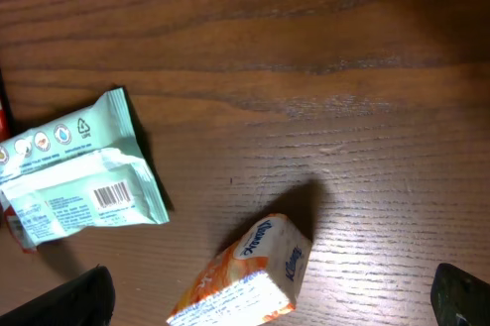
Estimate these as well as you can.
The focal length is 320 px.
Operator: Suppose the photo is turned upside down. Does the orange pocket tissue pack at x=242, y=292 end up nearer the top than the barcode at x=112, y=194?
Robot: Yes.
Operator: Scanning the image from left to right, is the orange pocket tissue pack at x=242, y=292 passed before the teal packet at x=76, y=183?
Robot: No.
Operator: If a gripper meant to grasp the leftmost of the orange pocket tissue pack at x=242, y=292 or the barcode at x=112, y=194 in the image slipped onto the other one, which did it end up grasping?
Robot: The orange pocket tissue pack.
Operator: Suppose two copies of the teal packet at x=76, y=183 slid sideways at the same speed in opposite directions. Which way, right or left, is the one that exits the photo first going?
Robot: Left.
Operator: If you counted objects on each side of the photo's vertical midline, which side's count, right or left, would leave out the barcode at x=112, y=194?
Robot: Right.
